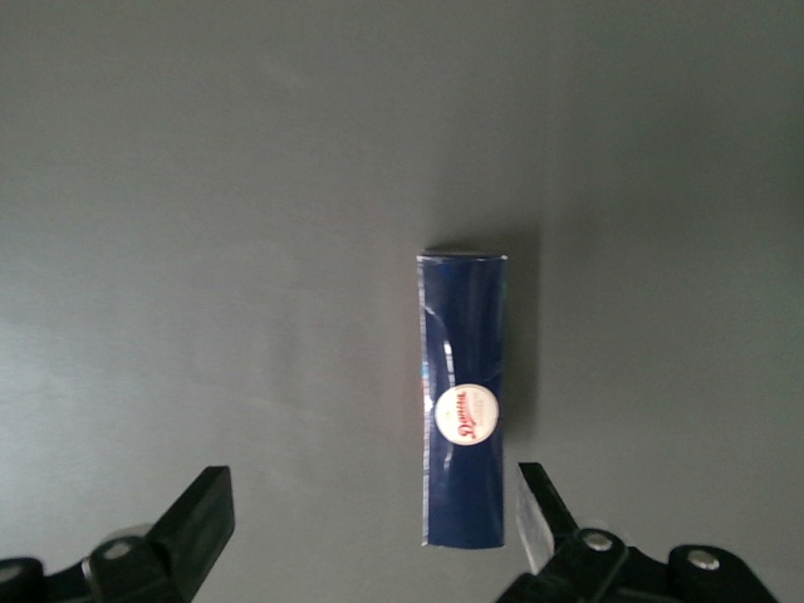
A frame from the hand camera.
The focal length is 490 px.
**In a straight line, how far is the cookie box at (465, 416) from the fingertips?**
Looks like 8.0 centimetres.

